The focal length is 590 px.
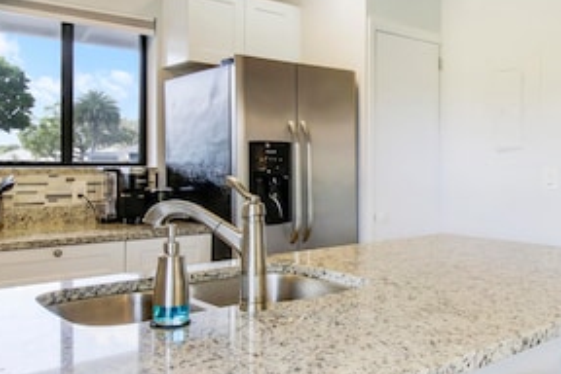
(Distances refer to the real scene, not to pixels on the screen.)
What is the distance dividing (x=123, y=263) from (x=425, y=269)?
1.69 meters

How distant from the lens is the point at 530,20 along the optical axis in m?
3.24

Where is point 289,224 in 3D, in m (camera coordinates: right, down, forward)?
(0.06, 0.20, 3.13)

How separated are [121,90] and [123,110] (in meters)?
0.12

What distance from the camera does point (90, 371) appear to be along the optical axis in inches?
36.3

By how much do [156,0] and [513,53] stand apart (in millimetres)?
2154

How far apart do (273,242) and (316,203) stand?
329 mm

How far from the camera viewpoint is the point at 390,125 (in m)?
3.49

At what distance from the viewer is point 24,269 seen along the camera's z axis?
2.62m

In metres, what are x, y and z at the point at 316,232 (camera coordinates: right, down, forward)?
(0.21, 0.25, 3.21)

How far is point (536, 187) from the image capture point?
323 centimetres

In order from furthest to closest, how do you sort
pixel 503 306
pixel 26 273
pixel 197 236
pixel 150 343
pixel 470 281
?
pixel 197 236, pixel 26 273, pixel 470 281, pixel 503 306, pixel 150 343

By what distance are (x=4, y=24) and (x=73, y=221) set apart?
1129 mm

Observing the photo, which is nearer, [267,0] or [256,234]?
[256,234]

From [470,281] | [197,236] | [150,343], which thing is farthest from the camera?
[197,236]

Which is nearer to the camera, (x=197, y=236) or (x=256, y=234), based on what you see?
(x=256, y=234)

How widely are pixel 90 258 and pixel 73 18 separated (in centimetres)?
143

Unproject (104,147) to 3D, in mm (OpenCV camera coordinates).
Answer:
(-1045, -242, 3630)

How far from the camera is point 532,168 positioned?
326cm

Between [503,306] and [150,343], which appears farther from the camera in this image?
[503,306]

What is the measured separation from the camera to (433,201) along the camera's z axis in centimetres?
372

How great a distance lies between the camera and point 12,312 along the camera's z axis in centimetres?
129

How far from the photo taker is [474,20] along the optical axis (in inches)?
140
